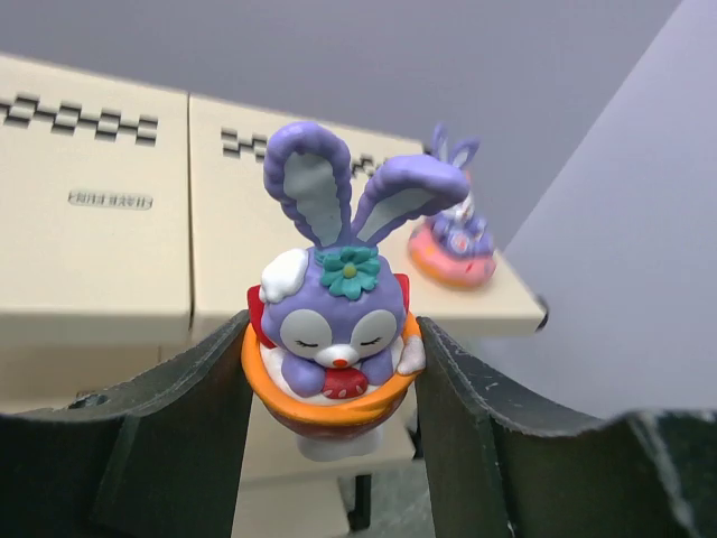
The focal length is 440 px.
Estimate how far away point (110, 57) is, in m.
0.485
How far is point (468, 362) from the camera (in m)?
0.100
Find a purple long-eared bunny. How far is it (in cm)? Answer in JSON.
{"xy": [334, 313], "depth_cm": 11.2}
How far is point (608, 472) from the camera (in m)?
0.041
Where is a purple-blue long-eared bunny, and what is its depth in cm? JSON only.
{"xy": [307, 163], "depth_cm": 9.0}
